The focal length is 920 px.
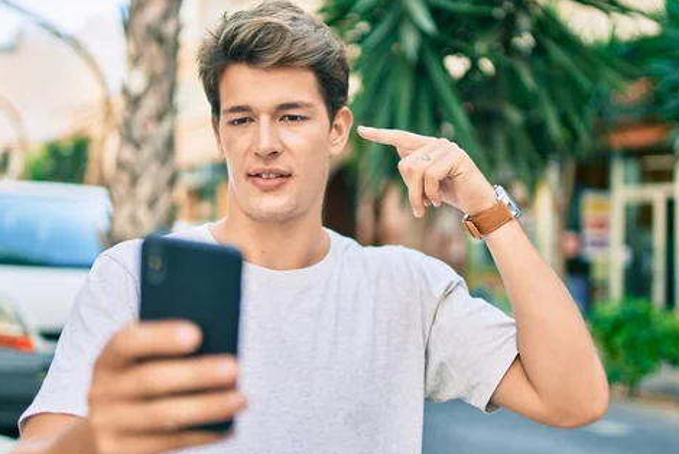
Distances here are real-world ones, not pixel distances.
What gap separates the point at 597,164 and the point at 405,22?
27.6ft

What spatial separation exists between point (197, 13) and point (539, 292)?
1010 inches

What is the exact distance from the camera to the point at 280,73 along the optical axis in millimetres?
1563

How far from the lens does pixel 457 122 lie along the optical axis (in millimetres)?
6412

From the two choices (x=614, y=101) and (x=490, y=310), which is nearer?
(x=490, y=310)

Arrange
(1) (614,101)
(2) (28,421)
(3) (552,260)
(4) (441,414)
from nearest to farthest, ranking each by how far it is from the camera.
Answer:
(2) (28,421)
(4) (441,414)
(1) (614,101)
(3) (552,260)

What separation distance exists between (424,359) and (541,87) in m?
5.67

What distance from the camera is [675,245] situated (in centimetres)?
1299

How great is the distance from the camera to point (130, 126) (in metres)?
4.42

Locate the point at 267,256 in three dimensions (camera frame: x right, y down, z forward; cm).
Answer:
(-12, 5, 162)

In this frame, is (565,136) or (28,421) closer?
(28,421)

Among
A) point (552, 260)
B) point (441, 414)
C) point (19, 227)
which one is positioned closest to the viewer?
point (19, 227)

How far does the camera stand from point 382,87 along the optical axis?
6.66 m

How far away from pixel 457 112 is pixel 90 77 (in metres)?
40.6

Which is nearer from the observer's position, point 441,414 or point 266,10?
point 266,10

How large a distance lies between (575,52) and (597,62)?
219mm

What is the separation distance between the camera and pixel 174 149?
14.6ft

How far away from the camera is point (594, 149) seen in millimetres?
10800

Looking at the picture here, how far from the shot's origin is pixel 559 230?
10.9 metres

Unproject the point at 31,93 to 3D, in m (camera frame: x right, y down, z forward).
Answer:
(-16.21, -7.03, 48.65)

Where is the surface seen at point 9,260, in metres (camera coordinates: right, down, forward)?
(-2.18, 0.22, 6.11)

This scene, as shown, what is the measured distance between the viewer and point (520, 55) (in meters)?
7.05

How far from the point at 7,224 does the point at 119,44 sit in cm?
3904
